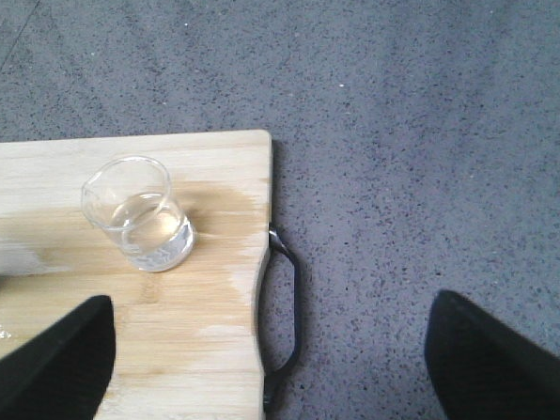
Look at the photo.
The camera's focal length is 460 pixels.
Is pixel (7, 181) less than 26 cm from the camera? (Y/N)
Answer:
N.
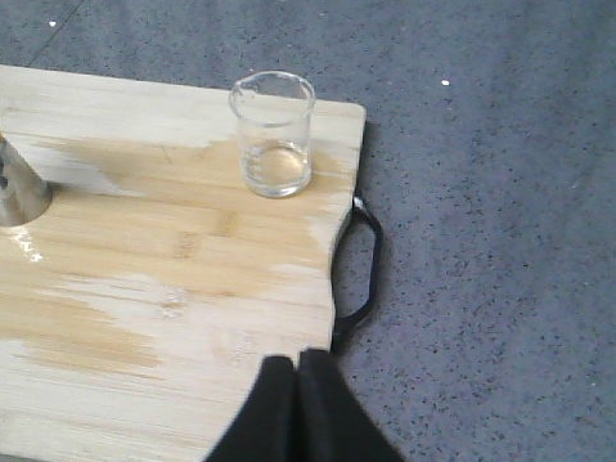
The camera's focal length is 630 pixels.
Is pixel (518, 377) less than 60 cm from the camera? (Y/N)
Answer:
Y.
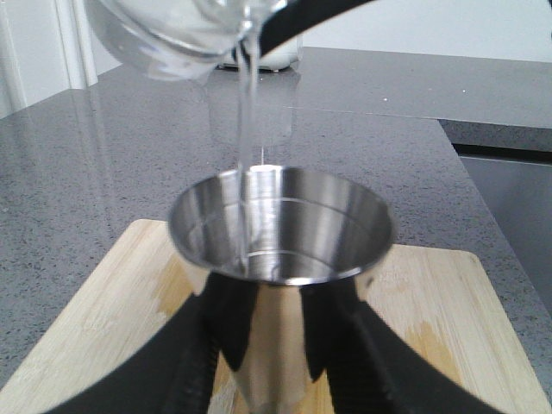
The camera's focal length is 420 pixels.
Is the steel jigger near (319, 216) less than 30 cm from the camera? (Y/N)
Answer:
Y.
